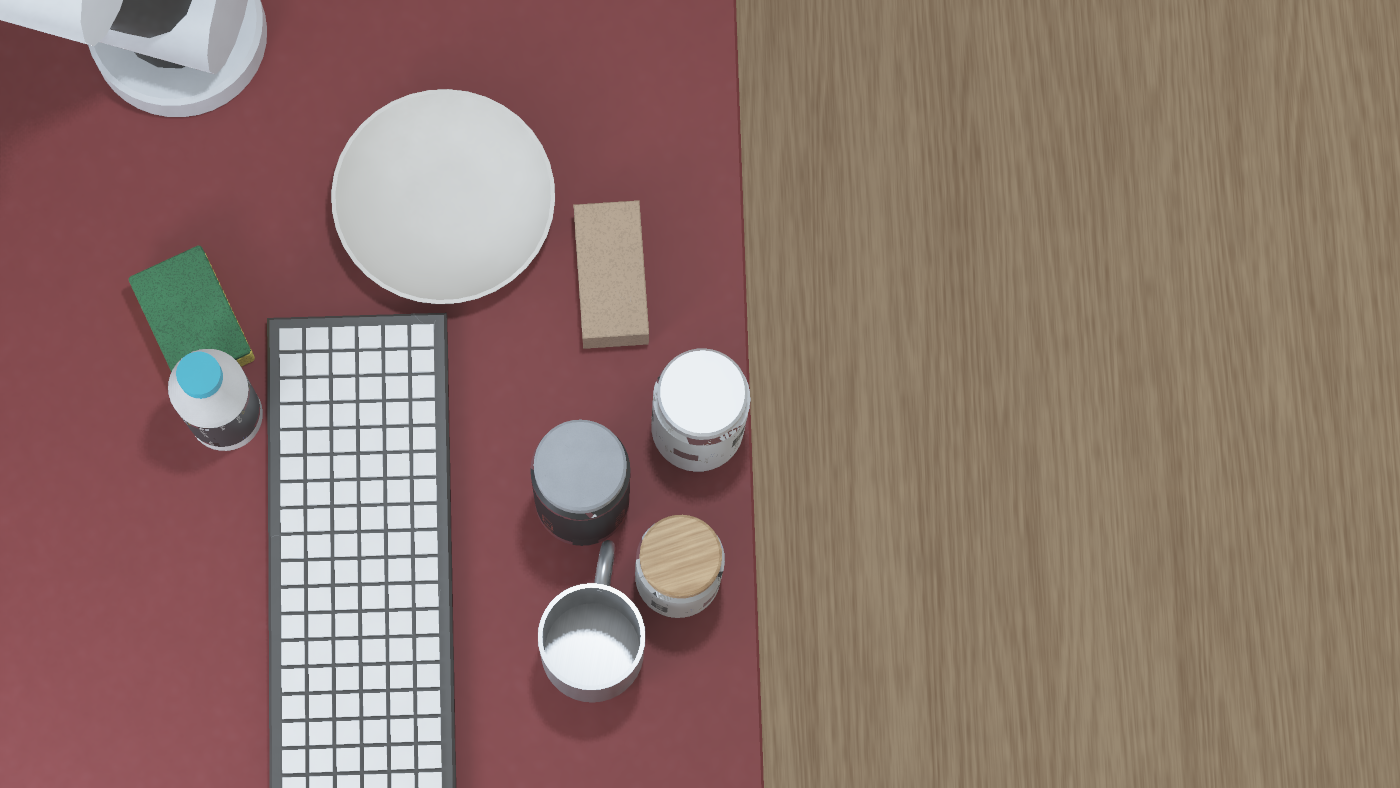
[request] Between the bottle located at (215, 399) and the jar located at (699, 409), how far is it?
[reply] 33cm
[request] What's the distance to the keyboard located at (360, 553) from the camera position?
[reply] 200cm
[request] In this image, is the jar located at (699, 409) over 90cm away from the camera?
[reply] yes
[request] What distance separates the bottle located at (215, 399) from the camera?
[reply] 192cm
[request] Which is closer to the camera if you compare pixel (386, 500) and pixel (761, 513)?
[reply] pixel (386, 500)
